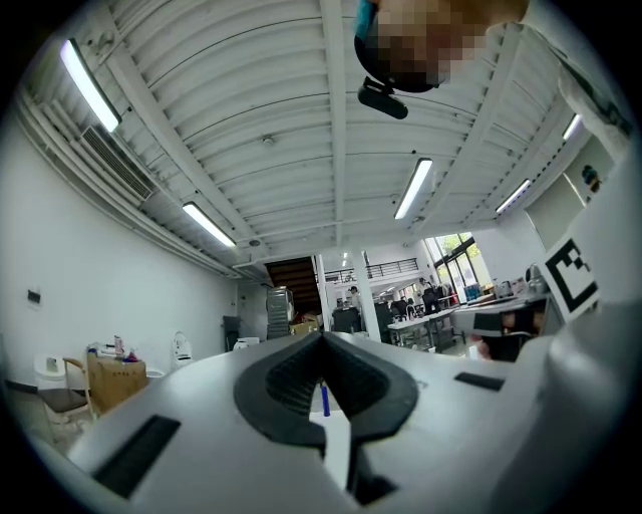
Looking through the camera, the point at (243, 299) is about 15.1 feet away.
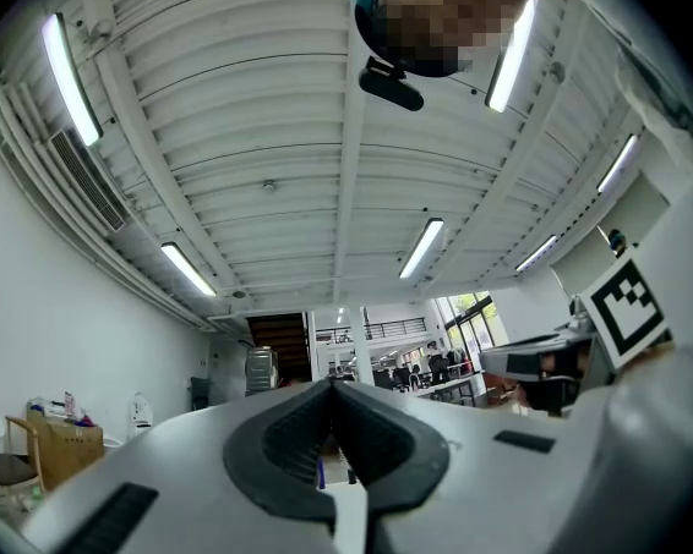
Looking through the camera, the point at (181, 347) is about 9.5 feet away.
